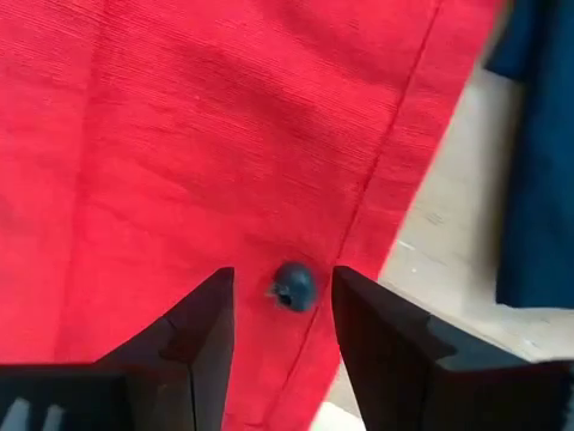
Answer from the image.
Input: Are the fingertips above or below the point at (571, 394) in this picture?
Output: above
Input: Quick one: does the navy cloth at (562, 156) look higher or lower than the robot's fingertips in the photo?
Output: higher
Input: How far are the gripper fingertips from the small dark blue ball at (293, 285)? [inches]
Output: 0.5
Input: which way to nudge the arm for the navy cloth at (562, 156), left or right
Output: right
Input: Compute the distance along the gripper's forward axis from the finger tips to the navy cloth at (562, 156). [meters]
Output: 0.006
